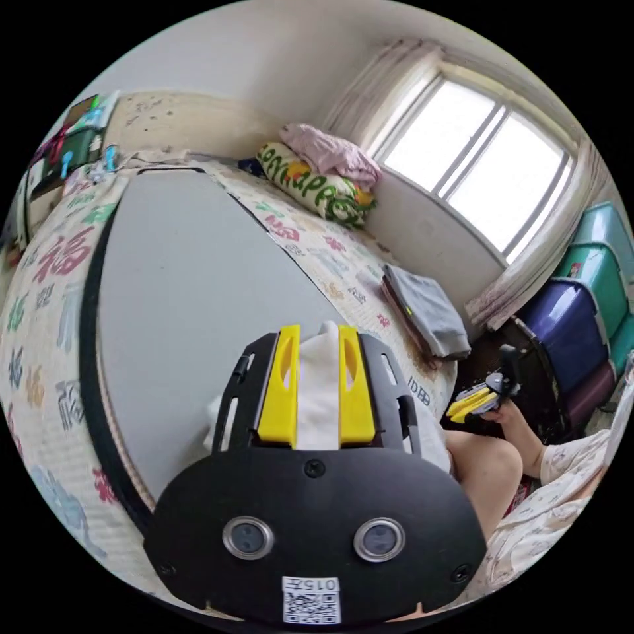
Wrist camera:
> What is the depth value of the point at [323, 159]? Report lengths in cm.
109.5
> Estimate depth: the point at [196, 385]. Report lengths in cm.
24.6
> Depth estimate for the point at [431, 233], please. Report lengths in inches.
53.7
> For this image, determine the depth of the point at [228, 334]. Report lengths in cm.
33.0
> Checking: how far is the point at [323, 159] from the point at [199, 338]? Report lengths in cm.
153.6
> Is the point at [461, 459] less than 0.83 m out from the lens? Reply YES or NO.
YES
